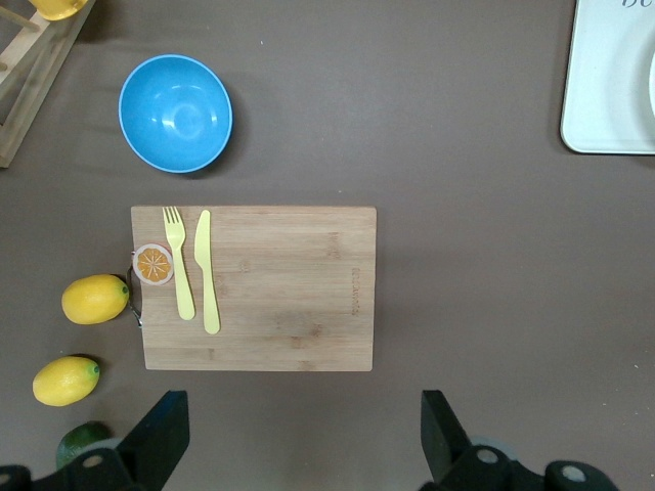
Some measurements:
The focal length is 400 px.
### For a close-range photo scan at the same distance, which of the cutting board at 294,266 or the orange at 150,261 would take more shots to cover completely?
The cutting board.

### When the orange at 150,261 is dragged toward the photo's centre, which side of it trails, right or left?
Left.

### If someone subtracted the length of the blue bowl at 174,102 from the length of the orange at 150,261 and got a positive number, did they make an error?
Yes.

